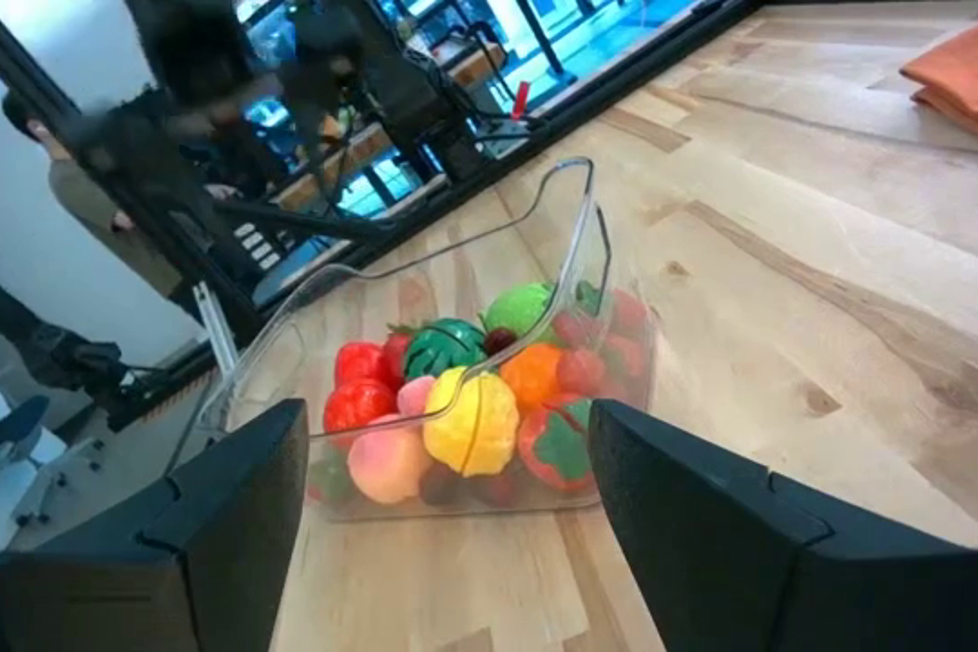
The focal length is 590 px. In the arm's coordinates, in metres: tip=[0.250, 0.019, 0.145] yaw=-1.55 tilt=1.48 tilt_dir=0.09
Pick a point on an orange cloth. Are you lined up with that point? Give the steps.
Orange cloth: at (951, 69)
Spot straight below the gripper: below the image
Offset right in the image ≈ 0.268 m
Offset up in the image ≈ 0.273 m
Image right, in the arm's axes = (cos(yaw), sin(yaw)) = (cos(-1.55), sin(-1.55)) = (0.021, -1.000)
Image up, in the arm's axes = (-sin(yaw), cos(yaw)) = (1.000, 0.021)
Move = offset right · image right + offset up · image up = 0.268 · (0.021, -1.000) + 0.273 · (1.000, 0.021) = (0.279, -0.262) m
New position = tip + move = (0.250, 0.019) + (0.279, -0.262) = (0.529, -0.243) m
Distance to move = √(0.279² + (-0.262)²) = 0.383 m
Lined up (within 0.02 m)? 0.383 ≥ 0.02, so no
